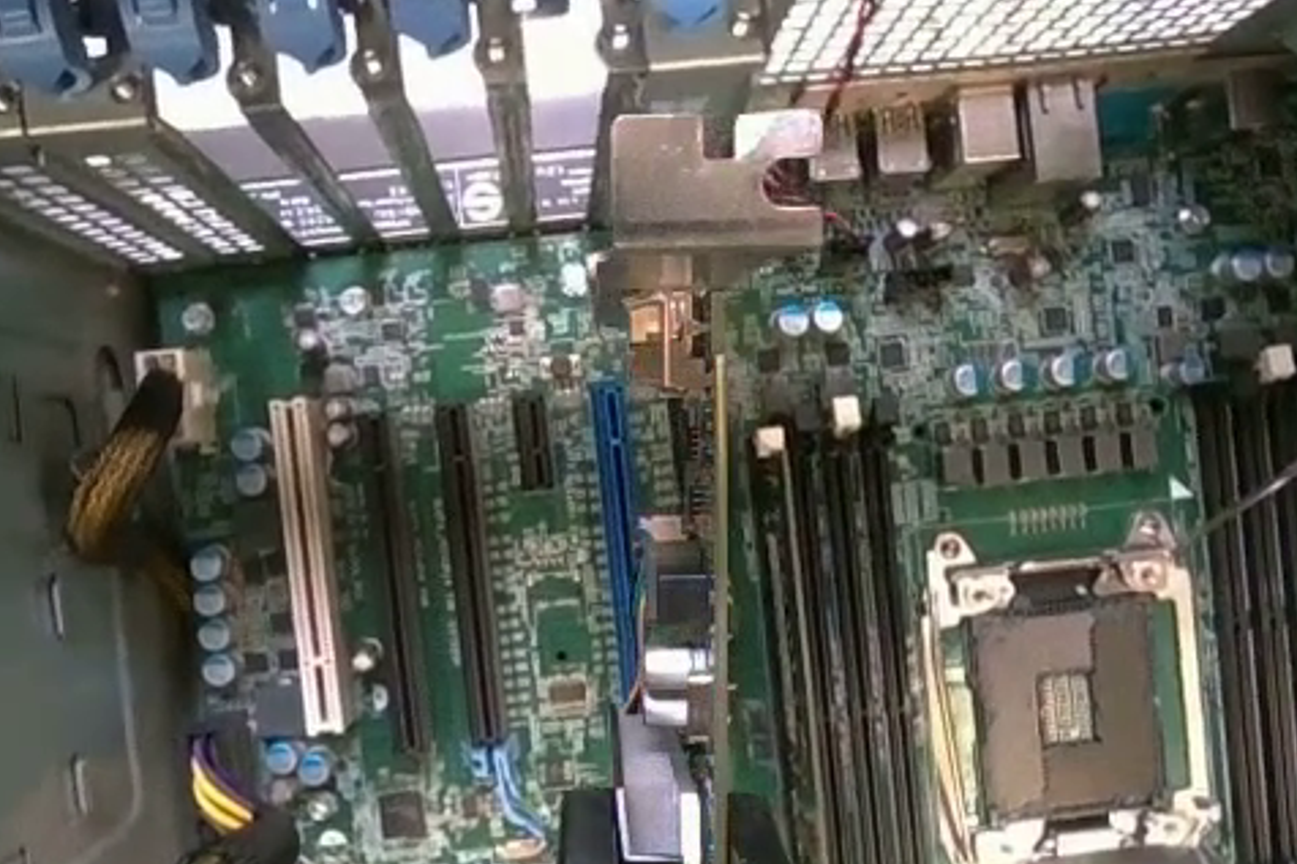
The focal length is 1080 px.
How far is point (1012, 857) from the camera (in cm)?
28.5
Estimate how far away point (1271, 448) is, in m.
0.289
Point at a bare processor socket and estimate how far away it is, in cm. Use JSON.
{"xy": [1069, 688], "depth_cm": 29.0}
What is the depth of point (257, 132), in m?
0.187
